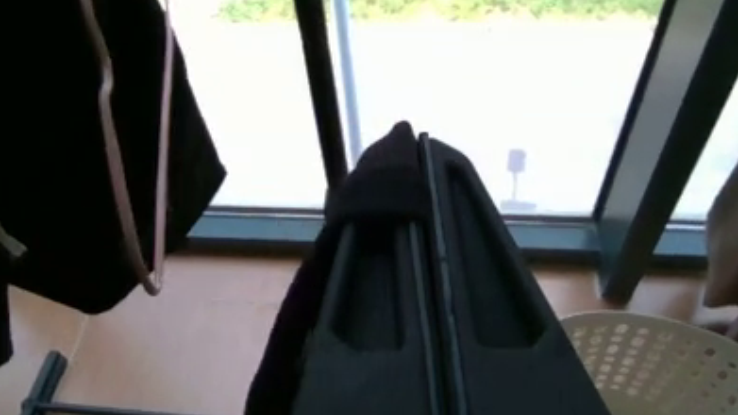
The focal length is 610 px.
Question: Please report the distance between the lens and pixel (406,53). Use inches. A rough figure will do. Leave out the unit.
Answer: 41

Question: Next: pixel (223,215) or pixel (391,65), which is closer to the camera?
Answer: pixel (391,65)

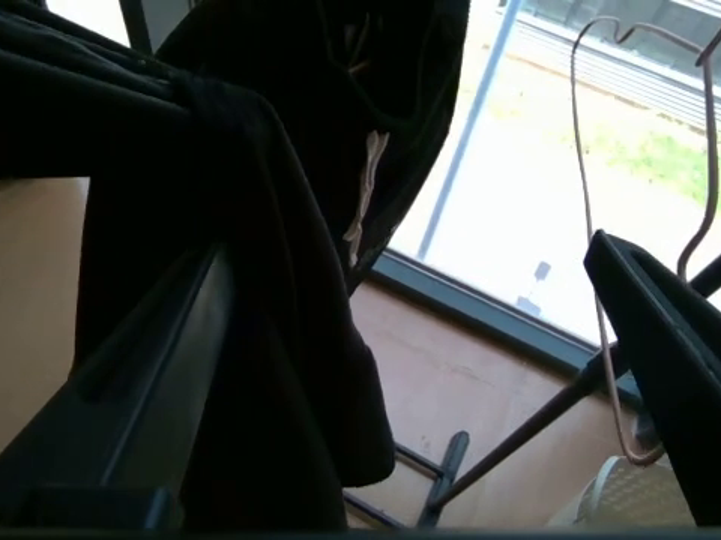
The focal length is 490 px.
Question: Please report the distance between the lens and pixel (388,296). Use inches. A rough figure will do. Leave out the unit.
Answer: 53

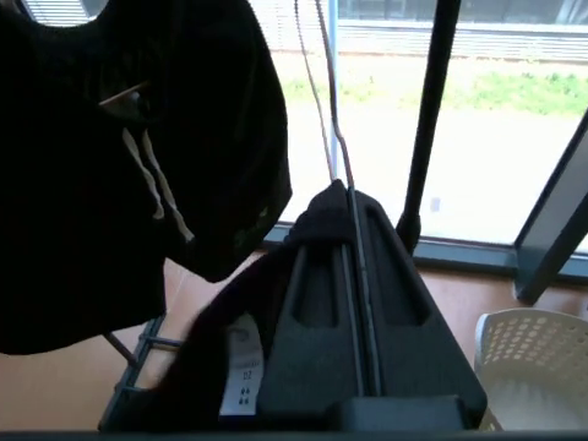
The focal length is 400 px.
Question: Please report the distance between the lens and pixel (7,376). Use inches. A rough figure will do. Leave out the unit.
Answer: 48

